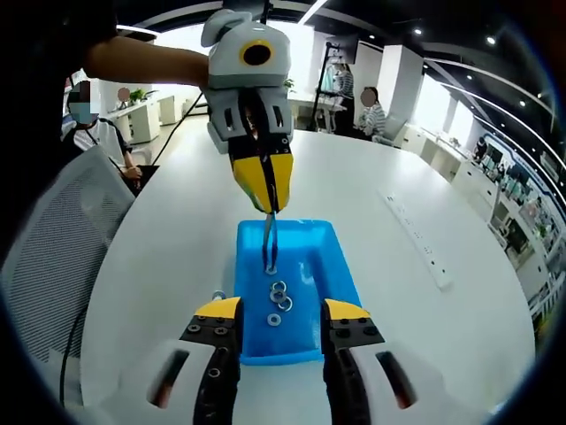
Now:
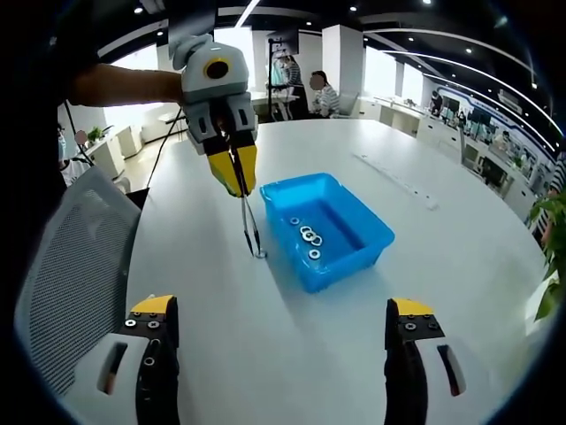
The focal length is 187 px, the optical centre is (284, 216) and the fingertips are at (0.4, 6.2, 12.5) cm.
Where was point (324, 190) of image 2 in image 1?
[321, 240]
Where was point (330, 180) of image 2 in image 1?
[329, 231]
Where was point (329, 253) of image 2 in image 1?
[291, 323]
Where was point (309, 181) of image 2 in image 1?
[304, 227]
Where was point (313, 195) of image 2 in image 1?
[307, 243]
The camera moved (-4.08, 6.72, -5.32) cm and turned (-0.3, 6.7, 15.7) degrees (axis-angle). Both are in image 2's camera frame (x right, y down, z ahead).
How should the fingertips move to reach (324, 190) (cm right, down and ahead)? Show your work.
Match in image 1: (321, 240)
Lens distortion: small
Corrected for the turn = (321, 240) rotated by (0.3, -6.7, -15.7) degrees = (304, 231)
Disparity in y = 231 - 190 = 41 px
Pixels from centre = 231 - 216 = 15 px
Depth = (focal length × move down - pixels from centre × move ahead) / disparity = (187 × 6.72 - 15 × (-5.32)) / 41 = (1256.64 - (-79.8)) / 41 = 1336.44 / 41 = 32.6 cm
Right of the camera = (x - centre x) × depth / focal length = (324 - 284) × 32.6 / 187 = 7.0 cm
Down from the camera = (y - centre y) × depth / focal length = (190 - 216) × 32.6 / 187 = -4.5 cm
From the fingertips = (right, down, depth) - fingertips = (7.0, -4.5, 32.6) - (0.4, 6.2, 12.5) = (6.6, -10.7, 20.1) cm
Is that point where the fingertips would close? no
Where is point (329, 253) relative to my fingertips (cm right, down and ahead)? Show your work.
Match in image 1: (291, 323)
Lens distortion: too large to triangulate
Estimated depth ≈ 24.4 cm
Right of the camera ≈ 6.1 cm
Down from the camera ≈ 5.0 cm
From the fingertips = (right, down, depth) - fingertips = (6.1, 5.0, 24.4) - (0.4, 6.2, 12.5) = (5.7, -1.2, 11.9) cm
Is that point where the fingertips would close? no
